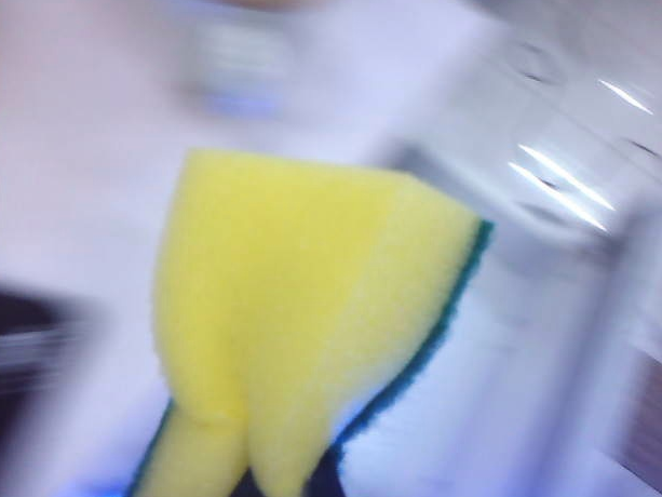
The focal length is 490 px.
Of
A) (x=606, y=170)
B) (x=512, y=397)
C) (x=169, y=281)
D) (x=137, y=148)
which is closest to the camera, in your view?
(x=169, y=281)

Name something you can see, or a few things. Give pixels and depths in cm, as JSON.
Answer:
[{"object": "sponge", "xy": [304, 322], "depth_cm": 8.7}]

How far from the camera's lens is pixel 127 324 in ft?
0.719

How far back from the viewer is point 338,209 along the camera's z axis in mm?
90

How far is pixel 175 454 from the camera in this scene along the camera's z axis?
0.096 m

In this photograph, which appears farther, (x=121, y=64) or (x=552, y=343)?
(x=552, y=343)

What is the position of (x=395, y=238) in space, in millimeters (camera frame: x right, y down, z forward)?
(11, -2, 85)

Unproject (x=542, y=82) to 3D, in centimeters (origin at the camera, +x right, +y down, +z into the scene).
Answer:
(67.7, -53.1, 155.7)

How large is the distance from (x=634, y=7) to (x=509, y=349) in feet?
6.966

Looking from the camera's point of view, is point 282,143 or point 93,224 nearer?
point 93,224

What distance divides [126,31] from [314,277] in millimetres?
261

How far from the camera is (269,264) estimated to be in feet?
0.315

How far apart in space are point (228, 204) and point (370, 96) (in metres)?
0.233

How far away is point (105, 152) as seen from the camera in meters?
0.250

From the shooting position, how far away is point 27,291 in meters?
0.213

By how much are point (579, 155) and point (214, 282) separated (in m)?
1.588

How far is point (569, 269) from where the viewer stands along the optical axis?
44.1 cm

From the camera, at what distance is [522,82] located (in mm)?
1502
